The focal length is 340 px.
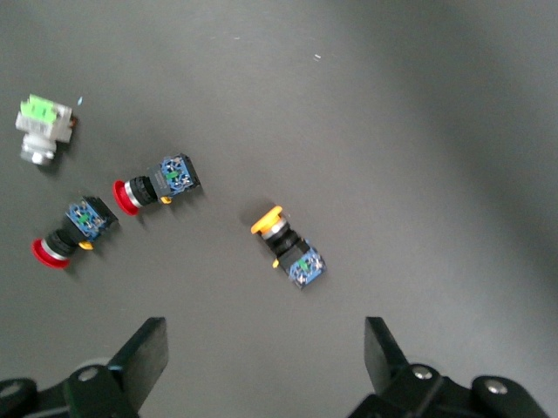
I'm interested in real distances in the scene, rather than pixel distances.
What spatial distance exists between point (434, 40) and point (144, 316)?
41.9 cm

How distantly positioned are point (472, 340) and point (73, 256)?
0.435 meters

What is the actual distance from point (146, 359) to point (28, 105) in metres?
0.325

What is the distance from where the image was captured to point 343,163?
1.142 feet

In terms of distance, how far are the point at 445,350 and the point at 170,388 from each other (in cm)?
29.9

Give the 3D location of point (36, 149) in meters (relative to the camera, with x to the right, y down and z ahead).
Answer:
(-0.249, -0.062, 0.339)

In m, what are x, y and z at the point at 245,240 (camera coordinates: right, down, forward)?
(-0.038, 0.032, 0.357)

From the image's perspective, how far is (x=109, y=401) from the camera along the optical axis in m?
0.087

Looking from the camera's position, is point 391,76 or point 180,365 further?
point 180,365

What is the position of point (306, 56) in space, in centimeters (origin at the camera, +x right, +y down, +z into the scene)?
(2.6, -15.8, 34.5)

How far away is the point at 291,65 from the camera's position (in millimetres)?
346

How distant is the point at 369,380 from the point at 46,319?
14.11 inches

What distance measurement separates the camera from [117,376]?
0.365 feet

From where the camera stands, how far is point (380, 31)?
340 mm

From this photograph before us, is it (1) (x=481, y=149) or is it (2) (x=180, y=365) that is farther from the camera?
(2) (x=180, y=365)

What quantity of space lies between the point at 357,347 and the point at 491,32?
35.0cm

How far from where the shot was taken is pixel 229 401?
1.198 ft

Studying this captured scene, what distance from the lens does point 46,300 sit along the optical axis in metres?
0.368

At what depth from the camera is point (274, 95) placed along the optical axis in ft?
1.142

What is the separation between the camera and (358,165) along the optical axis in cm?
34.8
